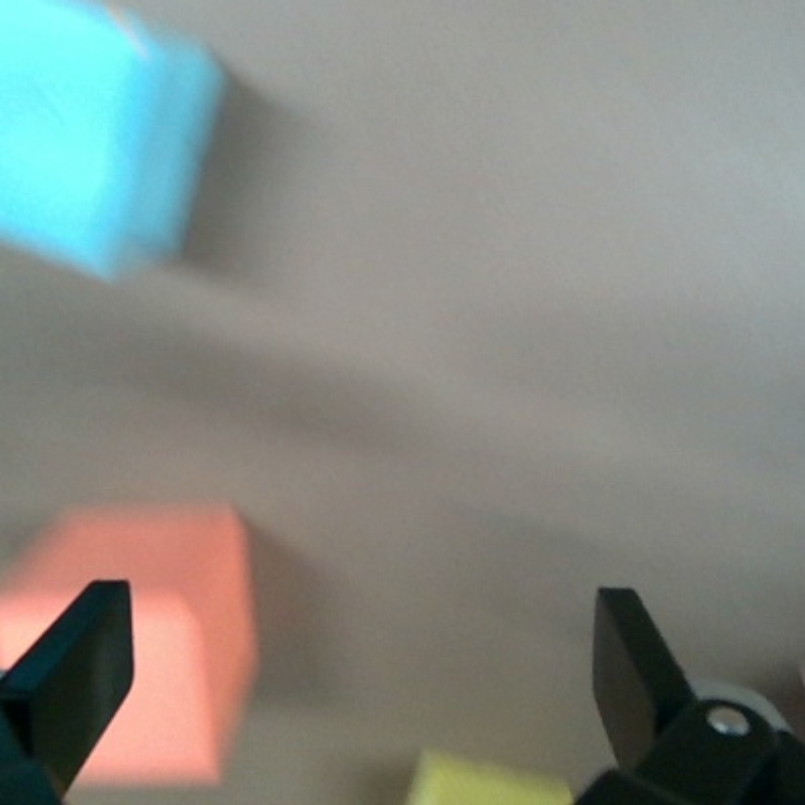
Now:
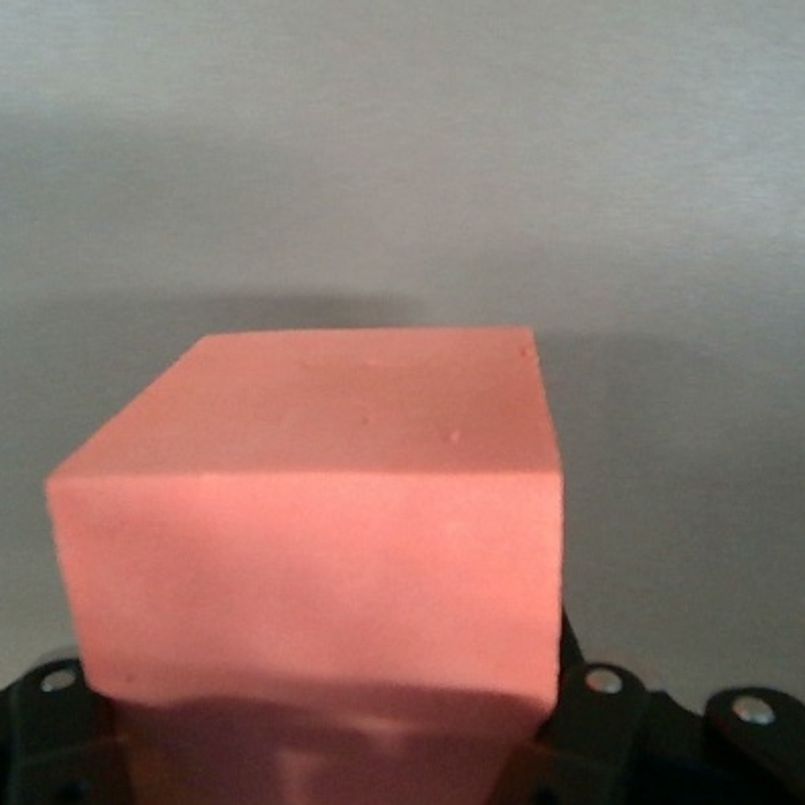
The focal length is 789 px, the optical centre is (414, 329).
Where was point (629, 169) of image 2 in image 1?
[722, 153]
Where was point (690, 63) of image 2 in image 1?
[781, 81]
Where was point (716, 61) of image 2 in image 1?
[800, 82]
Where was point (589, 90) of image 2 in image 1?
[703, 89]
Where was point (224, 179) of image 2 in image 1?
[417, 112]
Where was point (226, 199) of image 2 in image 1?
[415, 128]
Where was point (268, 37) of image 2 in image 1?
[472, 10]
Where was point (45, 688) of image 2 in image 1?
on the gripper
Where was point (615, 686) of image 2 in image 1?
on the gripper
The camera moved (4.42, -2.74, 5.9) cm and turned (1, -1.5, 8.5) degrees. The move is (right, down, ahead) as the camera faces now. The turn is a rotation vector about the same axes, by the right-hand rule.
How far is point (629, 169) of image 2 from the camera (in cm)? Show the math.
Same point in image 1: (722, 153)
Lens distortion: small
Corrected for the turn = (722, 153) rotated by (-1, 1.5, -8.5) degrees = (716, 120)
Parallax in x = 716 - 629 = 87 px
Pixels from centre = 716 - 414 = 302 px
Depth = (focal length * move right - pixels from centre * move ahead) / parallax = (789 * 4.42 - 302 * 5.9) / 87 = (3487.38 - 1781.8) / 87 = 1705.58 / 87 = 19.6 cm
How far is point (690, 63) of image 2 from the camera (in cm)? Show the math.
Same point in image 1: (781, 81)
Lens distortion: small
Corrected for the turn = (781, 81) rotated by (-1, 1.5, -8.5) degrees = (764, 40)
Parallax in x = 764 - 690 = 74 px
Pixels from centre = 764 - 414 = 350 px
Depth = (focal length * move right - pixels from centre * move ahead) / parallax = (789 * 4.42 - 350 * 5.9) / 74 = (3487.38 - 2065) / 74 = 1422.38 / 74 = 19.2 cm
